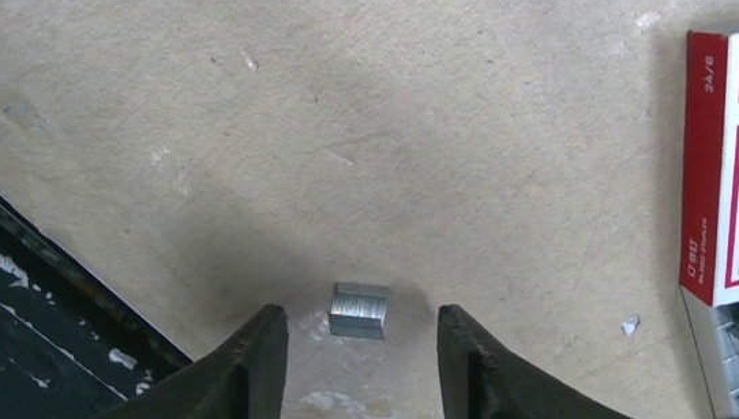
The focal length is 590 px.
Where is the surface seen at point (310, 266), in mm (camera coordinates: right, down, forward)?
(-15, 15, 148)

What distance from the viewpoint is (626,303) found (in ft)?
0.538

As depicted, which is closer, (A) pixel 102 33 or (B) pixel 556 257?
(A) pixel 102 33

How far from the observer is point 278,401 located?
0.132 m

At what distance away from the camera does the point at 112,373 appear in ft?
0.482

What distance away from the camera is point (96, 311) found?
0.472 feet

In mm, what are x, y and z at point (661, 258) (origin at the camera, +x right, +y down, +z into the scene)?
(80, 13, 160)

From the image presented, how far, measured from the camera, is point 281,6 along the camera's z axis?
12.8 centimetres

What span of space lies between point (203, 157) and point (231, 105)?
13mm

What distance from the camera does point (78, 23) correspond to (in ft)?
0.406

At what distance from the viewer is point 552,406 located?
82 millimetres

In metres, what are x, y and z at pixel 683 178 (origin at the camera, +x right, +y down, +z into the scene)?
(0.080, -0.008, 0.152)

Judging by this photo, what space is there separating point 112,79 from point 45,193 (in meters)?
0.031

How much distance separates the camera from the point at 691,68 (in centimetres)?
14.1

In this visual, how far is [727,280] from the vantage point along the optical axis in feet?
0.485

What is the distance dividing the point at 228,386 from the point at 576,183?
10.1 centimetres

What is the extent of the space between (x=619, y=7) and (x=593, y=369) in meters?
0.098

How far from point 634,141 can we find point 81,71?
0.129 meters

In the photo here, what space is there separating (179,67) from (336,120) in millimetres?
36

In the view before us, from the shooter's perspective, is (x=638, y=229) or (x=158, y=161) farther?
(x=638, y=229)

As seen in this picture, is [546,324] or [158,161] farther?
[546,324]
